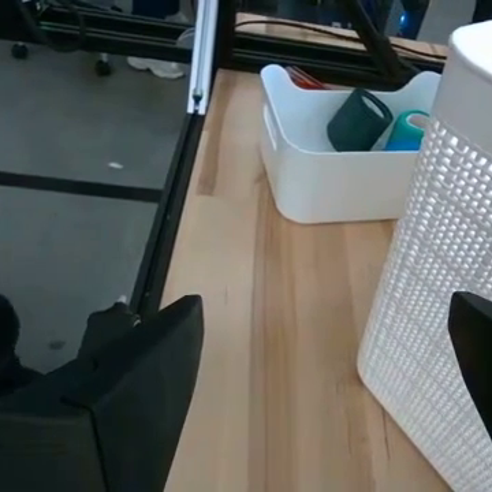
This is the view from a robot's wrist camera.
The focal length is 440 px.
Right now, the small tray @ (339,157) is 24.2 centimeters from the gripper tips.
